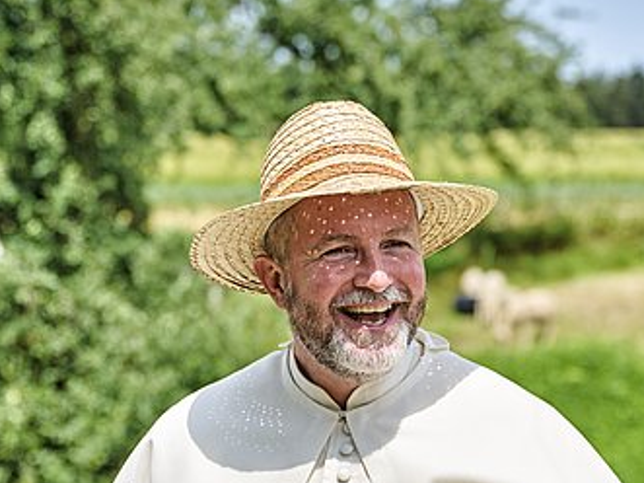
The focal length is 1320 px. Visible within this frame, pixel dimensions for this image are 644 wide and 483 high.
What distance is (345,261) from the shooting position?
210cm

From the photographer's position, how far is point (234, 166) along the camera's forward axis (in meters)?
18.2

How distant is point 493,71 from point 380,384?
65.8ft

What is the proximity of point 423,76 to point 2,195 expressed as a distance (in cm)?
1390

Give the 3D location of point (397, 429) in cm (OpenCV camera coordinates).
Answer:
(12, 31, 215)

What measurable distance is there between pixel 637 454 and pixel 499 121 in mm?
12755

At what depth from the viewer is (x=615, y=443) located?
36.0 feet

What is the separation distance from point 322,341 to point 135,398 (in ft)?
11.2

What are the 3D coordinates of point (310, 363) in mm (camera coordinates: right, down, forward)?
(-20, 205, 2224)

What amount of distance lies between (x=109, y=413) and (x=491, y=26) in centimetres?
1713

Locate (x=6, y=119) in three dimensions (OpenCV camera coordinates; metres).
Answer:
(-1.31, -0.50, 5.53)

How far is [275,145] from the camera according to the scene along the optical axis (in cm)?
225

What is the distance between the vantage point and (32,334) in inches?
209

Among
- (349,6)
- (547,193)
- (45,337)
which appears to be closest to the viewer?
(45,337)

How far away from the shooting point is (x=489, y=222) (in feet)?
80.2

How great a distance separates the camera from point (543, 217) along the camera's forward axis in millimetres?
25156

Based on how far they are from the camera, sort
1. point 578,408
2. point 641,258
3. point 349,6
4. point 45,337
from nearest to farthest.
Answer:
point 45,337
point 578,408
point 349,6
point 641,258

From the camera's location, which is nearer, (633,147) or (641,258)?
(641,258)

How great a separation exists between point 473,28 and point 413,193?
1960 cm

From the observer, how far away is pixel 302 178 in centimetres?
212

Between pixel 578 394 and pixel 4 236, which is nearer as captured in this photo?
pixel 4 236

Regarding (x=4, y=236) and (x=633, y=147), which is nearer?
(x=4, y=236)

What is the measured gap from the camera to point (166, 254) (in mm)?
6069
